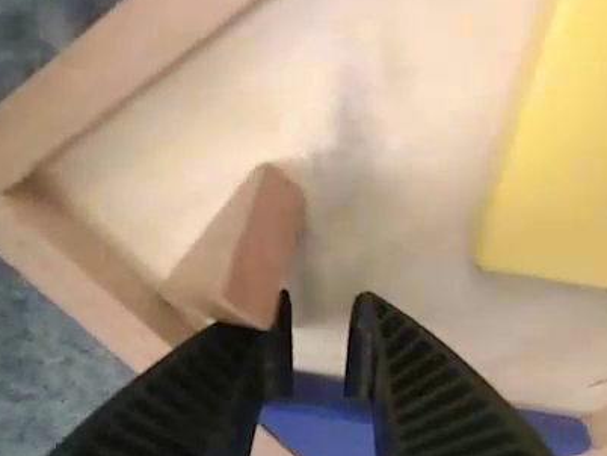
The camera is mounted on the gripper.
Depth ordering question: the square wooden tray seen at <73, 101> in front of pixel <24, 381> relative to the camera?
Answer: Yes
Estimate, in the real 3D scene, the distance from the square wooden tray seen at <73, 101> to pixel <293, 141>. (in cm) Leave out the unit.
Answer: 3.3
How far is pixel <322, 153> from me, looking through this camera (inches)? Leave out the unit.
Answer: 4.3
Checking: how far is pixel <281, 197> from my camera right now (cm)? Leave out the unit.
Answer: 10.8
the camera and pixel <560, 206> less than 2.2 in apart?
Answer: No
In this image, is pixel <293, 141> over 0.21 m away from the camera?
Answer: No
